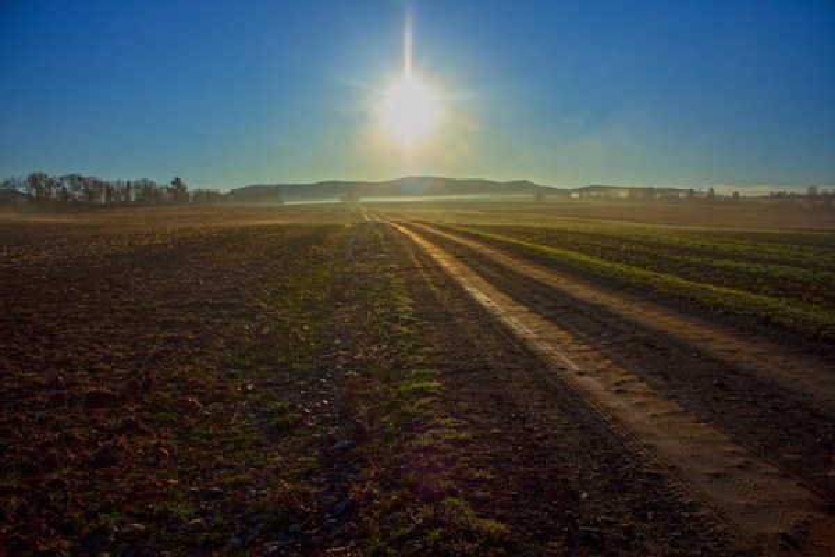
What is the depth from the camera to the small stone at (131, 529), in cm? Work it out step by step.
Opposite edges: (120, 530), (145, 527)
Actual size parallel to the image plane ≈ 27.4 cm
Size in pixels = √((145 - 120)² + (530 - 527)²) = 25 px
Focal length ≈ 460 px
Depth = focal length × actual size / size in pixels = 460 × 27.4 / 25 = 504.2 cm
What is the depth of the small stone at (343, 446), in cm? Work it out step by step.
Opposite edges: (329, 449), (354, 443)
Actual size parallel to the image plane ≈ 37.6 cm
Size in pixels = √((354 - 329)² + (449 - 443)²) = 26 px
Depth = focal length × actual size / size in pixels = 460 × 37.6 / 26 = 665.2 cm
